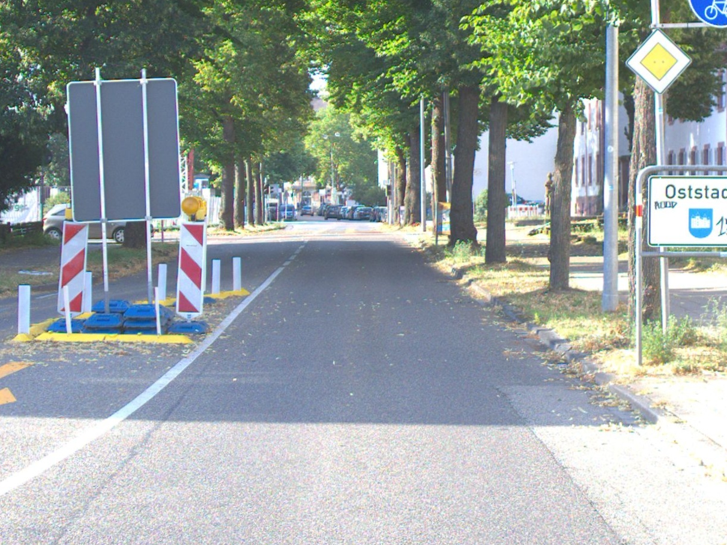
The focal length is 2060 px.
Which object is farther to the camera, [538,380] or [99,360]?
[99,360]

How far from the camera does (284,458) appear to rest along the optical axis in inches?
490

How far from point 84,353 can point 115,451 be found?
7397 millimetres

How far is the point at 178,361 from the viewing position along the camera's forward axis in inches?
766

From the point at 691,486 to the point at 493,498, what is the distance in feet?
4.32

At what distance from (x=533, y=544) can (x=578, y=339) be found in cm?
1211

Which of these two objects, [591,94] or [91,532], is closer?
[91,532]

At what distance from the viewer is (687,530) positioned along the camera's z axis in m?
10.1

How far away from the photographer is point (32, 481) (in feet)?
37.1

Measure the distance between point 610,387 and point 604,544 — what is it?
7.67 metres

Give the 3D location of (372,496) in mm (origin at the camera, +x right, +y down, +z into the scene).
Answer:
(48, 1180, 10927)

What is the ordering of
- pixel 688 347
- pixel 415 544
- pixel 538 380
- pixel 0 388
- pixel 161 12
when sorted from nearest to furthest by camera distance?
pixel 415 544
pixel 0 388
pixel 538 380
pixel 688 347
pixel 161 12

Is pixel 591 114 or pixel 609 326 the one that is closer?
pixel 609 326

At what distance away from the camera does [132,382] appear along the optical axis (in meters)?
17.5

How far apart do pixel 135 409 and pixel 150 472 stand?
3.39 meters

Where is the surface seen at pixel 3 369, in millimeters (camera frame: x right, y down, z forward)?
(-3200, 858, 18298)

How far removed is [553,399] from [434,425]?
2204mm

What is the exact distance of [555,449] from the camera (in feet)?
43.1

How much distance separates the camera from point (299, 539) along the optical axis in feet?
31.5

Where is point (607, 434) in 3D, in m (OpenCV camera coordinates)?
(1.63, 1.08, 13.81)

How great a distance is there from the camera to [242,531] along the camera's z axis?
385 inches

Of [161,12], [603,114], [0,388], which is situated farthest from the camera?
[161,12]

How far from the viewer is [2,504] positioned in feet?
34.4
